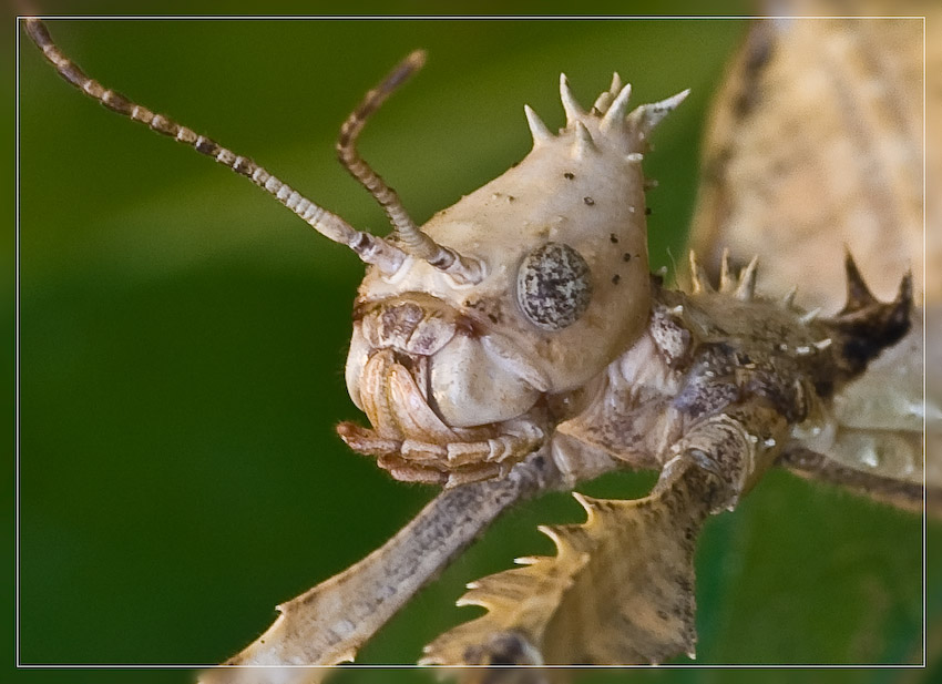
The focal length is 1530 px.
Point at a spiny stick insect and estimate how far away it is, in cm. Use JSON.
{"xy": [593, 428], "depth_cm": 5.1}
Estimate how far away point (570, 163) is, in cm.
4.8
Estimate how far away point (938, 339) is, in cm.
6.4
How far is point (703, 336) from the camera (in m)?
0.051
